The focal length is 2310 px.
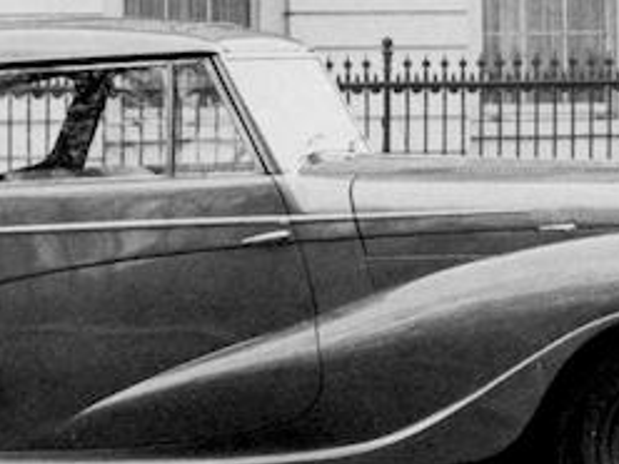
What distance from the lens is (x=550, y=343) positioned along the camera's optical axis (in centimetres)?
651

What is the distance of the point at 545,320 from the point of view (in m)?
6.52

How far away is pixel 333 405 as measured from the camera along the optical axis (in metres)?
6.61

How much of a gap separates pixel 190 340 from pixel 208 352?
2.4 inches

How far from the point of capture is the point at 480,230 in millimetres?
6655

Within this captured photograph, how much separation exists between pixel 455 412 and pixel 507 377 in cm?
18

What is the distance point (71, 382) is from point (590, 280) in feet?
5.00

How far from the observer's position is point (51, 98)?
7.15 meters

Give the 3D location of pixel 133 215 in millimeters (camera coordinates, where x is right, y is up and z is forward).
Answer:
(-512, 47, 6696)

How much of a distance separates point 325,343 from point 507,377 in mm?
528

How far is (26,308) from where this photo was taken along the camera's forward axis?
671cm

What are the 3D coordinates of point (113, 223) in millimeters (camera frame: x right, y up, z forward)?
(-570, 26, 6694)

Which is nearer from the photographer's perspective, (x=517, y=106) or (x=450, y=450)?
(x=450, y=450)

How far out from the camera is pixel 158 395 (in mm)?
6643

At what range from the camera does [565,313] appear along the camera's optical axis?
6506 mm

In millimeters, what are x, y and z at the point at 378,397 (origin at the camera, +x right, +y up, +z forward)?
(196, -474, 6595)

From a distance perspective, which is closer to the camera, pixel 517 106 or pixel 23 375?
pixel 23 375

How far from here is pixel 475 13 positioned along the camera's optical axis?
1804 centimetres

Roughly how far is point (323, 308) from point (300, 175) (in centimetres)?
41

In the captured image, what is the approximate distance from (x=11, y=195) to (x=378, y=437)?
129 centimetres

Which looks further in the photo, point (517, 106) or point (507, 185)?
point (517, 106)
